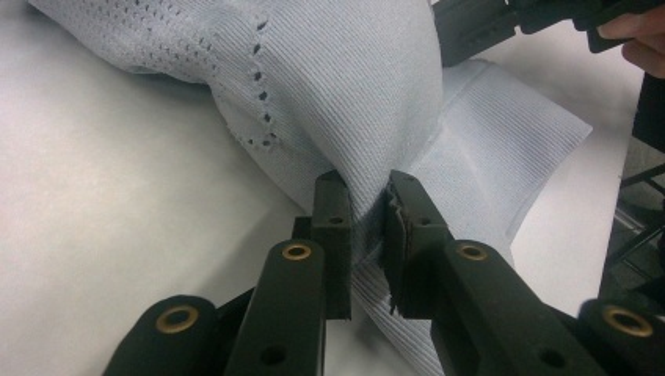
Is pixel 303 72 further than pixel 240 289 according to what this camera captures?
No

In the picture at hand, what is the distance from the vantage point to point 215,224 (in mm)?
129

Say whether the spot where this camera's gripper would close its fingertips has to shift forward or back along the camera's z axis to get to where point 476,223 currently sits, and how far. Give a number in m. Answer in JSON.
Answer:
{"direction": "forward", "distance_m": 0.025}

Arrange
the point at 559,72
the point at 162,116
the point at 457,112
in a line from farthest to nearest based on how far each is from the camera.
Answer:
1. the point at 559,72
2. the point at 457,112
3. the point at 162,116

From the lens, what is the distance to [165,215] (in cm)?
12.7

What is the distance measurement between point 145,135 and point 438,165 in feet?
0.410

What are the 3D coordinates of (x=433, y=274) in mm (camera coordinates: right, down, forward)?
(23, 20, 78)

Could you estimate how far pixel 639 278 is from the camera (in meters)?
0.818

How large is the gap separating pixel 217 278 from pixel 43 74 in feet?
0.383

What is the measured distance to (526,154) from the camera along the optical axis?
17.7 cm

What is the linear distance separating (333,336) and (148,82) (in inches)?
5.32

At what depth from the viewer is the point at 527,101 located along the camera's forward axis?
187 millimetres

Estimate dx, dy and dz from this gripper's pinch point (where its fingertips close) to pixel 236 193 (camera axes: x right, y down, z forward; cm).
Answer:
(-4.9, -0.6, 2.4)

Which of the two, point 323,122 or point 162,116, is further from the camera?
point 162,116

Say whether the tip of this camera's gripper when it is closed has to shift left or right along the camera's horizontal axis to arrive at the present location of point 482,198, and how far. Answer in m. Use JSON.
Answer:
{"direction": "right", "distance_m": 0.058}

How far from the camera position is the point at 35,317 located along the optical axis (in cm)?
10.3

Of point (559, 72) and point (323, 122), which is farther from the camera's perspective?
point (559, 72)

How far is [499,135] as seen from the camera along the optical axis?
180 millimetres

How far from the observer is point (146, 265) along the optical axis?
0.117m

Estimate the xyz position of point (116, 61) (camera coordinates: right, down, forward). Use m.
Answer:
(-0.087, -0.051, 0.136)

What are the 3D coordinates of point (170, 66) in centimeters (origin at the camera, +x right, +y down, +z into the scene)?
(-5.8, -4.4, 12.2)

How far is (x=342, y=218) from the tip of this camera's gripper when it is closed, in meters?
0.034

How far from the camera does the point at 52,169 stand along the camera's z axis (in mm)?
125

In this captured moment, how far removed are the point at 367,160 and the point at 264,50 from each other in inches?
1.69

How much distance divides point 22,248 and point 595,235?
0.797ft

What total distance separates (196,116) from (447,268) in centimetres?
12.6

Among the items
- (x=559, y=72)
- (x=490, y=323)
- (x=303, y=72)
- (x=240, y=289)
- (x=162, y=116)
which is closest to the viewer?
(x=490, y=323)
